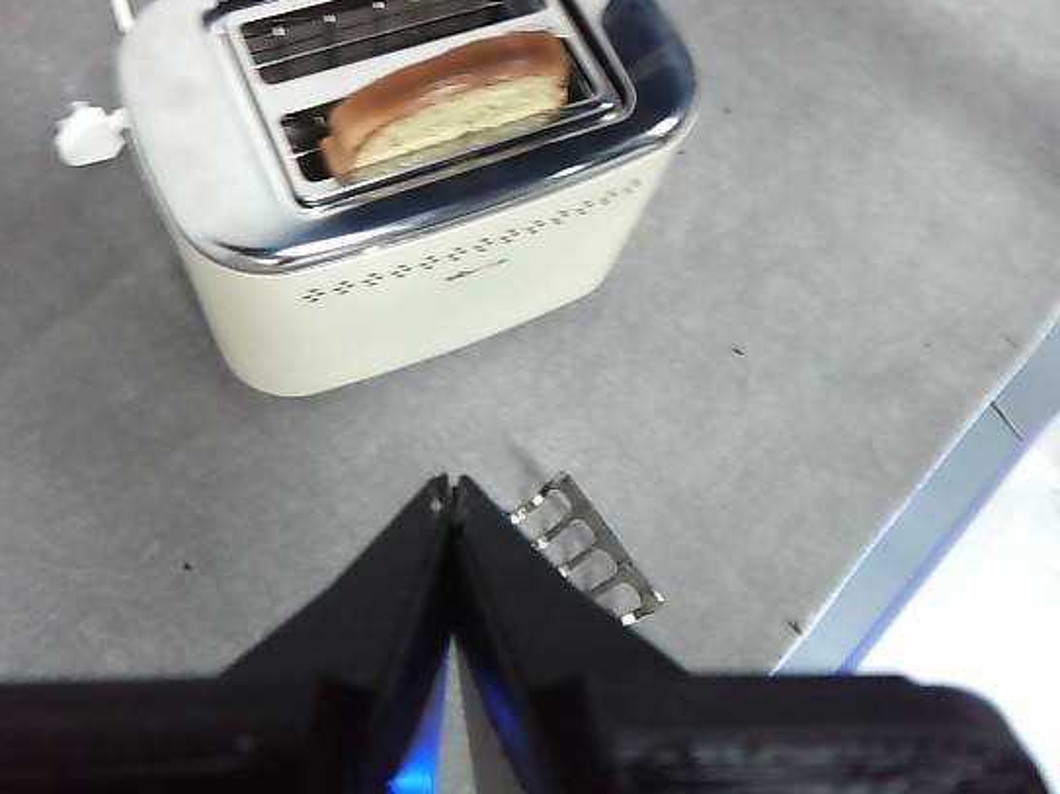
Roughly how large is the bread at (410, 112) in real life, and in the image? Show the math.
True size ~ 10.7 cm
Opposite edges: (322, 140), (566, 64)
Apparent size = sqrt((566 - 322)**2 + (140 - 64)**2) = 256 px
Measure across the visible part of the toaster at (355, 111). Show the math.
True size ~ 25.0 cm
Opposite edges: (140, 173), (668, 23)
Apparent size = sqrt((668 - 140)**2 + (173 - 23)**2) = 549 px
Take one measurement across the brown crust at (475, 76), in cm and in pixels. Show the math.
True size ~ 10.9 cm
Opposite edges: (320, 145), (559, 40)
Apparent size = sqrt((559 - 320)**2 + (145 - 40)**2) = 261 px
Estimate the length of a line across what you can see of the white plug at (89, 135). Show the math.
True size ~ 3.6 cm
Opposite edges: (84, 164), (95, 108)
Apparent size = sqrt((95 - 84)**2 + (164 - 108)**2) = 57 px
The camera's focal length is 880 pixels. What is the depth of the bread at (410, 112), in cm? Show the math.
Depth = focal length * true size / apparent size = 880 * 10.7 / 256 = 36.8 cm
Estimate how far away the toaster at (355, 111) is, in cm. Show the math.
Depth = focal length * true size / apparent size = 880 * 25.0 / 549 = 40.1 cm
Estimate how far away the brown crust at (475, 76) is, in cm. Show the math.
Depth = focal length * true size / apparent size = 880 * 10.9 / 261 = 36.8 cm
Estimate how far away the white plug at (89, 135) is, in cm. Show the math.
Depth = focal length * true size / apparent size = 880 * 3.6 / 57 = 55.6 cm
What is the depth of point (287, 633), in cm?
8.7
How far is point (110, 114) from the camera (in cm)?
58.7
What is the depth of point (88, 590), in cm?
46.5
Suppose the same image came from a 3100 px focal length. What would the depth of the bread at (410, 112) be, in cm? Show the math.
Depth = focal length * true size / apparent size = 3100 * 10.7 / 256 = 129.6 cm
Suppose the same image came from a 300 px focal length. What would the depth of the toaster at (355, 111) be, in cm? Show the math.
Depth = focal length * true size / apparent size = 300 * 25.0 / 549 = 13.7 cm
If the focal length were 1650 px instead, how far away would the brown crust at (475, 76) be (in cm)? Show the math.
Depth = focal length * true size / apparent size = 1650 * 10.9 / 261 = 68.9 cm
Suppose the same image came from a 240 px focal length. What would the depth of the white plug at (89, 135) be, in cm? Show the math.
Depth = focal length * true size / apparent size = 240 * 3.6 / 57 = 15.2 cm
